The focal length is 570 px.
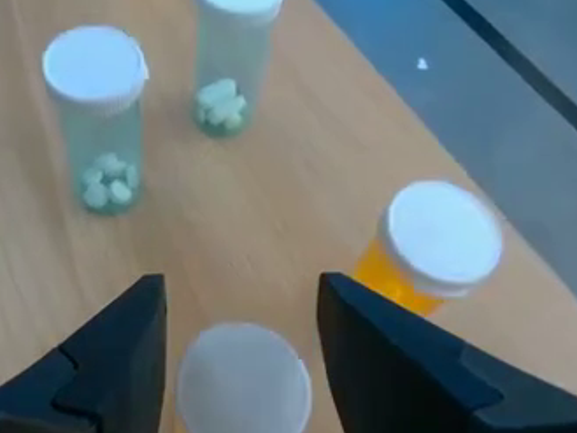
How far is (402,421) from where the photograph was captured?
0.253 feet

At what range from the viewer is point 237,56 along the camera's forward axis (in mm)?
177

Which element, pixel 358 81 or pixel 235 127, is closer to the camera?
pixel 235 127

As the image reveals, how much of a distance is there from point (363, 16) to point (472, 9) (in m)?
0.367

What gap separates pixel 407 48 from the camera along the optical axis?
68.63 inches

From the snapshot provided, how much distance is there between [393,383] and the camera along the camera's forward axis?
79 millimetres

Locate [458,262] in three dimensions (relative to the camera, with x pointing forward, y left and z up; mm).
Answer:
(131, -36, -10)

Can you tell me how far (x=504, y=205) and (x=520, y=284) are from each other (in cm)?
138.7

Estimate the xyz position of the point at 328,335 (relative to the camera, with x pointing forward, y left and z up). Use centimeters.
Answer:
(10.2, -0.7, -2.1)

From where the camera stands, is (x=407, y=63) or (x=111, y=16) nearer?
(x=111, y=16)

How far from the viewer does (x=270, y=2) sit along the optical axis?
16.1 cm

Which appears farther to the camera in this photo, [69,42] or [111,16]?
[111,16]

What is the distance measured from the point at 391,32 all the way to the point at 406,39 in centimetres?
4.7

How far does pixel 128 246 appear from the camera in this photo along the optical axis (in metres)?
0.185

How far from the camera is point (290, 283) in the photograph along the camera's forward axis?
7.56 inches

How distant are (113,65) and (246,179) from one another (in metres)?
0.077

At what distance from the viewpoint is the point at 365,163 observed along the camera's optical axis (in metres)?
0.223

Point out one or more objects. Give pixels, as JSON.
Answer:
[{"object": "orange bottle", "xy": [241, 397]}]
